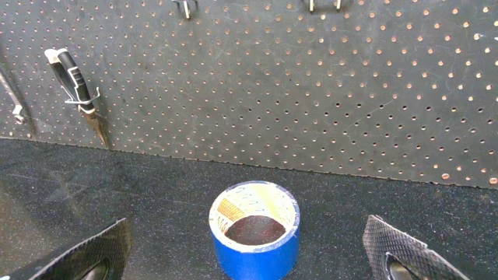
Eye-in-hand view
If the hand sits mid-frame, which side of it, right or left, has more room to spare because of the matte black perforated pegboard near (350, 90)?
left
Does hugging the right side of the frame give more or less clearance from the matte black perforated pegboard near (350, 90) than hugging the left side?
less
